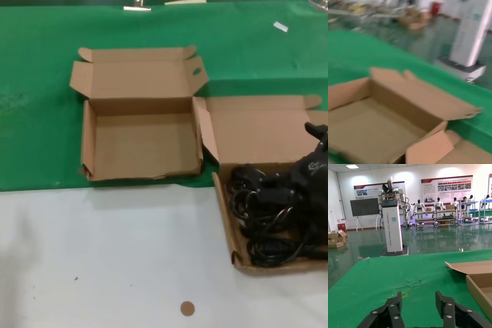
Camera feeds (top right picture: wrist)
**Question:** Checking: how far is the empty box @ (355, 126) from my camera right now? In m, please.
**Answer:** In this image, the depth of the empty box @ (355, 126) is roughly 0.459 meters.

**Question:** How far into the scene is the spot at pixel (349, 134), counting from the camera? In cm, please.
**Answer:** The spot at pixel (349, 134) has a depth from the camera of 43.5 centimeters.

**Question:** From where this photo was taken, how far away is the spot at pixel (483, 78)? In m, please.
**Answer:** Looking through the camera, the spot at pixel (483, 78) is about 3.018 meters away.

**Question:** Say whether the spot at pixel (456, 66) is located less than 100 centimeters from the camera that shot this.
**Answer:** No.

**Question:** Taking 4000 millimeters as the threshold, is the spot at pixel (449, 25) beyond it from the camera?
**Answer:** Yes.

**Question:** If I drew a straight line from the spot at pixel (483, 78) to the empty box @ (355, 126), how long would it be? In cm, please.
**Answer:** As the crow flies, the spot at pixel (483, 78) to the empty box @ (355, 126) is 284.6 centimeters.

